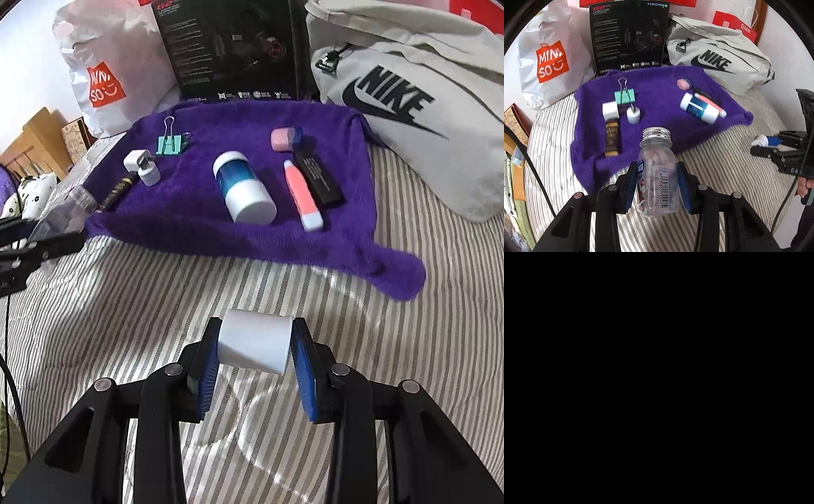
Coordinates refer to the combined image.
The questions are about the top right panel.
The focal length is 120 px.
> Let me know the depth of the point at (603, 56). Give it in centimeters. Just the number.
25.7
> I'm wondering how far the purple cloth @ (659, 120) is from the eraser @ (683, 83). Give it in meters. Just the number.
0.128
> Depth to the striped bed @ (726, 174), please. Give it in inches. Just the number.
7.1
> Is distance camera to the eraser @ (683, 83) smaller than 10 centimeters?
No
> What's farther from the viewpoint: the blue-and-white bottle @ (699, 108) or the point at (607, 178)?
blue-and-white bottle @ (699, 108)
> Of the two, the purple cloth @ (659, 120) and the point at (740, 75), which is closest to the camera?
purple cloth @ (659, 120)
